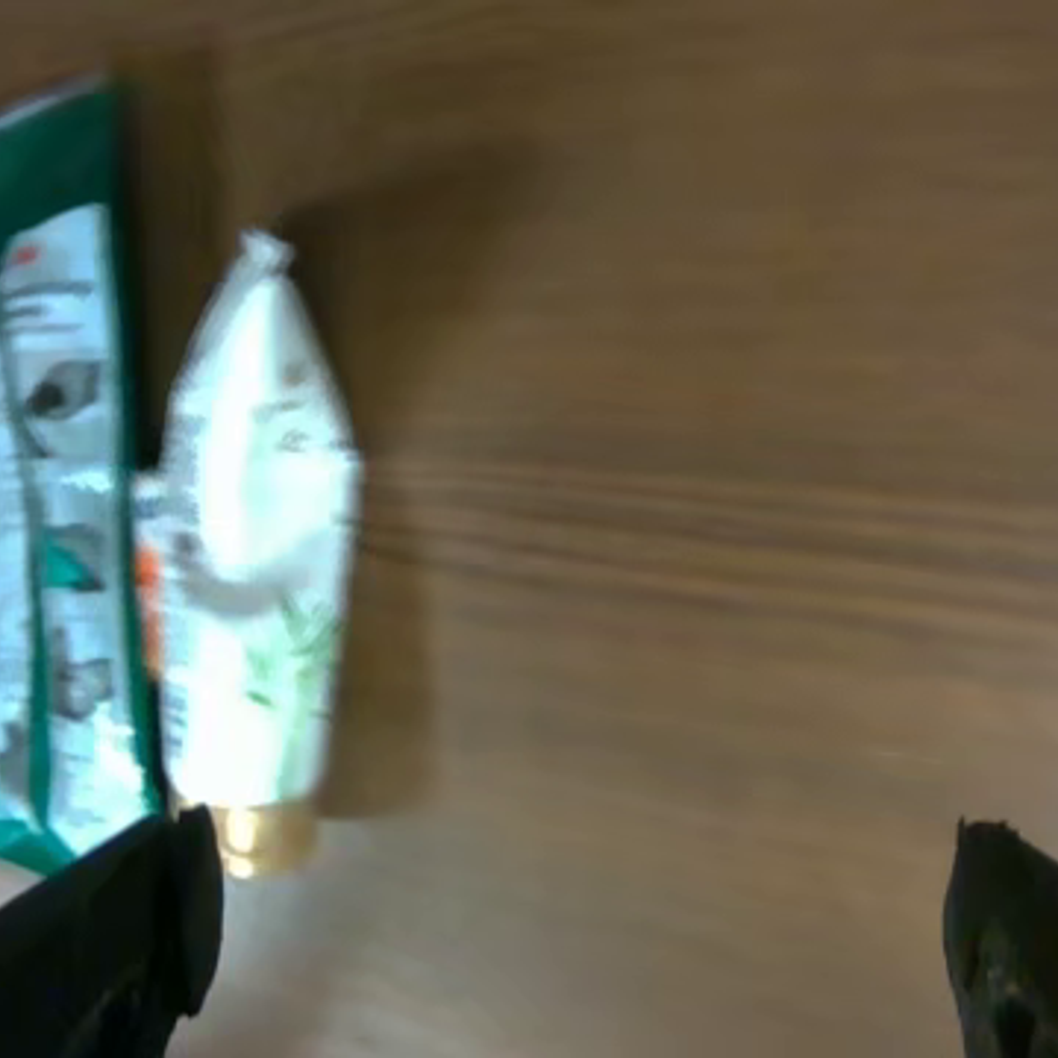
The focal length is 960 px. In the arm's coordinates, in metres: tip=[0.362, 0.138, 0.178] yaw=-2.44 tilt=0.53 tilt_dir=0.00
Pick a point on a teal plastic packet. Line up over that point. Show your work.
Teal plastic packet: pixel (19, 189)
Going straight down, the gripper lands at: (837, 594)
Offset right in the picture ≈ -0.305 m
Offset up in the picture ≈ 0.138 m
Picture right, in the arm's axes = (cos(yaw), sin(yaw)) = (cos(-2.44), sin(-2.44)) = (-0.764, -0.645)
Picture up, in the arm's axes = (-sin(yaw), cos(yaw)) = (0.645, -0.764)
Move = offset right × picture right + offset up × picture up = -0.305 × (-0.764, -0.645) + 0.138 × (0.645, -0.764) = (0.322, 0.091) m
Target = tip + move = (0.362, 0.138) + (0.322, 0.091) = (0.684, 0.229) m
Distance to move = √(0.322² + 0.091²) = 0.335 m
Already lined up (within 0.02 m)? 0.335 ≥ 0.02, so no
